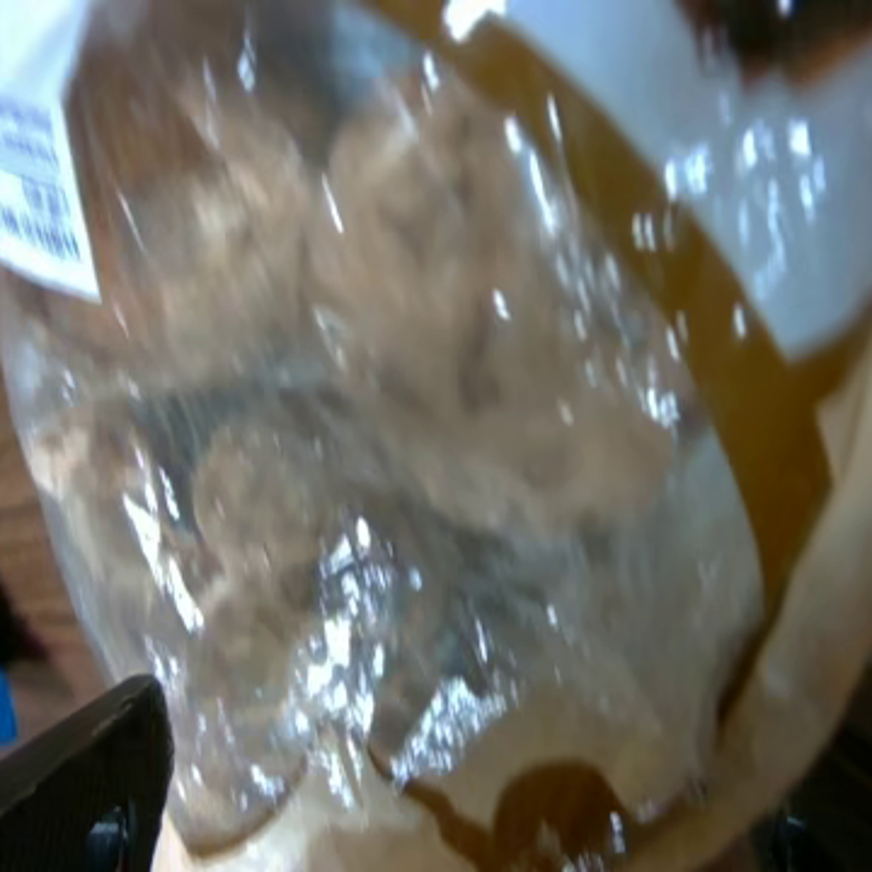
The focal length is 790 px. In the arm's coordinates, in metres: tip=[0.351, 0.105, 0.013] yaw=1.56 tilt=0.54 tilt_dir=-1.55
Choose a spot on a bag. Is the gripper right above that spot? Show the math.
Bag: pixel (551, 323)
Where the gripper would land: (534, 614)
Error right in the picture ~ 0.004 m
Error up in the picture ~ 0.046 m
Picture right, in the arm's axes = (cos(yaw), sin(yaw)) = (cos(1.56), sin(1.56)) = (0.011, 1.000)
Picture up, in the arm's axes = (-sin(yaw), cos(yaw)) = (-1.000, 0.011)
Move = error right * picture right + error up * picture up = 0.004 * (0.011, 1.000) + 0.046 * (-1.000, 0.011) = (-0.046, 0.005) m
Target = tip + move = (0.351, 0.105) + (-0.046, 0.005) = (0.305, 0.110) m
Length of the move = sqrt((-0.046)**2 + 0.005**2) = 0.046 m
Lined up (within 0.02 m)? 0.046 >= 0.02, so no
